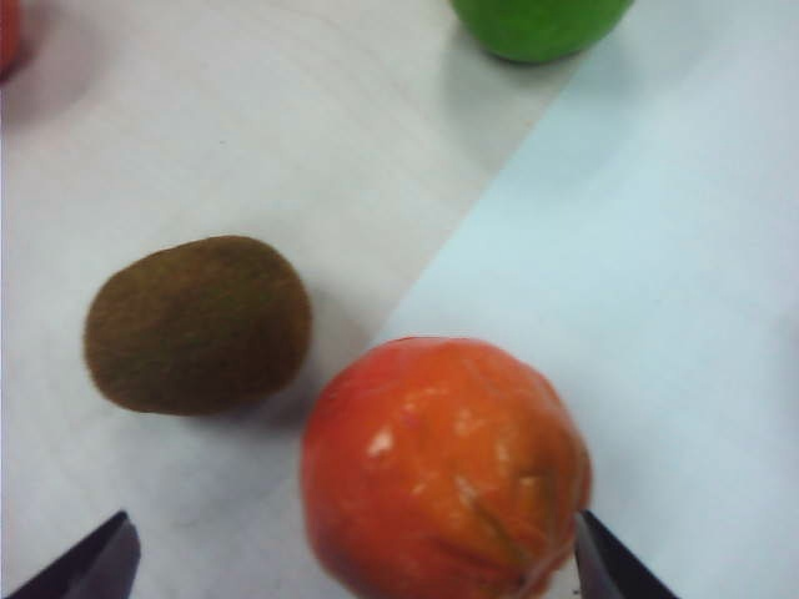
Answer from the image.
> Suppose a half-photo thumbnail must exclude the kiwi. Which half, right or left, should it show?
right
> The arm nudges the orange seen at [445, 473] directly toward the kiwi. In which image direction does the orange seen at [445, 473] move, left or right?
left
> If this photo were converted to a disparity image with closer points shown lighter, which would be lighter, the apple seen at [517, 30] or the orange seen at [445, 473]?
the orange
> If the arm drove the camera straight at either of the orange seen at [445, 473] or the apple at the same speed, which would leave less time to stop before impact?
the orange
